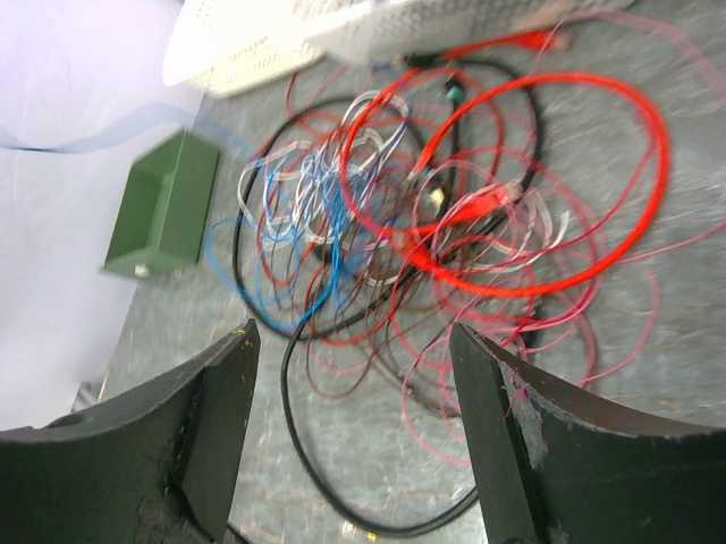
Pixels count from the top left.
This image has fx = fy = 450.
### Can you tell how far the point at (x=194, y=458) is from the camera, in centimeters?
~9.0 centimeters

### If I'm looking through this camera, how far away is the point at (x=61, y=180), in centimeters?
~70.9 centimeters

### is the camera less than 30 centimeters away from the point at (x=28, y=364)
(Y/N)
N

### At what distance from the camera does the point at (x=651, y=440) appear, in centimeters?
~4.8 centimeters

